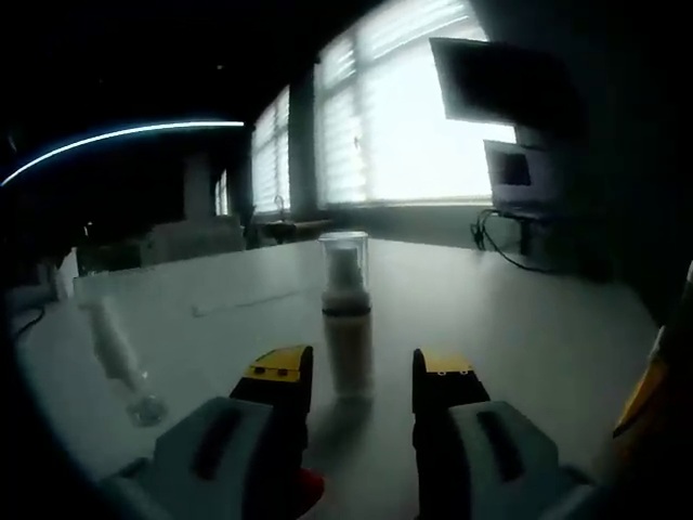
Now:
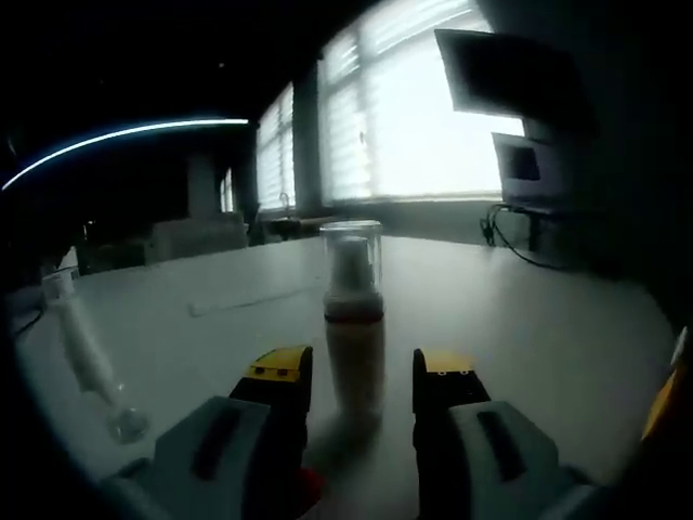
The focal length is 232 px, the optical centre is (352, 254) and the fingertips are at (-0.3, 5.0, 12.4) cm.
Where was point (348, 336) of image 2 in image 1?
[344, 334]
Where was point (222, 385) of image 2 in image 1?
[223, 384]
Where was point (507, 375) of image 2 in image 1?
[498, 373]
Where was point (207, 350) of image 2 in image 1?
[210, 349]
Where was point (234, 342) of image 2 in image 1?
[235, 341]
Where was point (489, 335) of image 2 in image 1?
[481, 336]
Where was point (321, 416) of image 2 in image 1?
[318, 408]
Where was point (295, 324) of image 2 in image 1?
[293, 324]
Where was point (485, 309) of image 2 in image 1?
[477, 311]
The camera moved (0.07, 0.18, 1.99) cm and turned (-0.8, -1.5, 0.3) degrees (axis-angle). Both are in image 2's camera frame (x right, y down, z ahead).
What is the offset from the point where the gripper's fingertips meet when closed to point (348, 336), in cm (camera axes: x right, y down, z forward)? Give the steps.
Match in image 1: (344, 334)
Lens distortion: small
Corrected for the turn = (344, 334) rotated by (0.8, 1.5, -0.3) degrees = (351, 330)
Disparity in y = 330 − 336 = -6 px, too small to triangulate
Depth by eye ≈ 11.0 cm
Right of the camera ≈ -0.2 cm
Down from the camera ≈ 4.1 cm
From the fingertips = (right, down, depth) − fingertips = (-0.2, 4.1, 11.0) − (-0.3, 5.0, 12.4) = (0.1, -0.9, -1.4) cm
Would the fingertips close on that exact spot? yes
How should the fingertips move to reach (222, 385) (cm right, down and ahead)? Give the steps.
Match in image 1: (223, 384)
Lens distortion: too large to triangulate
Depth by eye ≈ 15.9 cm
Right of the camera ≈ -11.6 cm
Down from the camera ≈ 11.7 cm
From the fingertips = (right, down, depth) − fingertips = (-11.6, 11.7, 15.9) − (-0.3, 5.0, 12.4) = (-11.3, 6.7, 3.5) cm
Would the fingertips close on that exact spot? no
